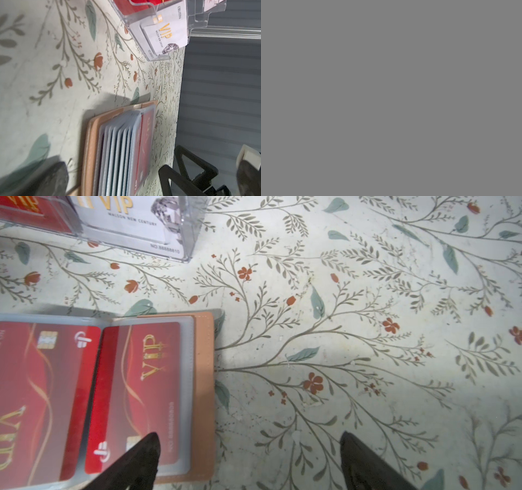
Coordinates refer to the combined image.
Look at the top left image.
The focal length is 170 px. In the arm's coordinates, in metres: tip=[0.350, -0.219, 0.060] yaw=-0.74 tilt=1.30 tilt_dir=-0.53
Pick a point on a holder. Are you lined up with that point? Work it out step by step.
Holder: at (89, 158)
Where the gripper would land if lowered vertically: (86, 157)
Offset right in the picture ≈ 0.001 m
Offset up in the picture ≈ -0.001 m
Picture right, in the arm's axes = (cos(yaw), sin(yaw)) = (cos(-0.74), sin(-0.74)) = (0.738, -0.674)
Picture up, in the arm's axes = (-sin(yaw), cos(yaw)) = (0.674, 0.738)
Move = offset right * picture right + offset up * picture up = 0.001 * (0.738, -0.674) + (-0.001) * (0.674, 0.738) = (0.000, -0.001) m
Target = tip + move = (0.350, -0.219) + (0.000, -0.001) = (0.350, -0.220) m
Length of the move = sqrt(0.000^2 + (-0.001)^2) = 0.001 m
Lined up (within 0.02 m)? 0.001 < 0.02, so yes
